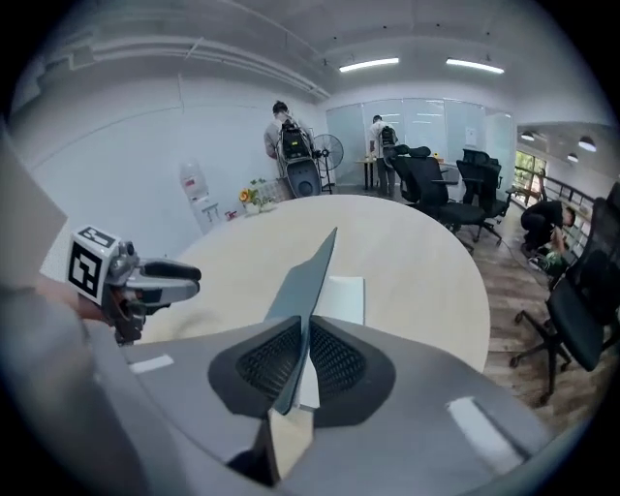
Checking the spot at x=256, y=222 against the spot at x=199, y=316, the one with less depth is the spot at x=199, y=316.
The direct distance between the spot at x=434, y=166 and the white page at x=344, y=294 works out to 77 inches.
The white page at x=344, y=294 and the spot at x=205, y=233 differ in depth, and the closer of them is the white page at x=344, y=294.
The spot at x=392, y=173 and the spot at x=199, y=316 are 143 inches apart.
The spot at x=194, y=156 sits 57 inches from the camera.
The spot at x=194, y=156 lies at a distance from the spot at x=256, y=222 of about 71 inches.
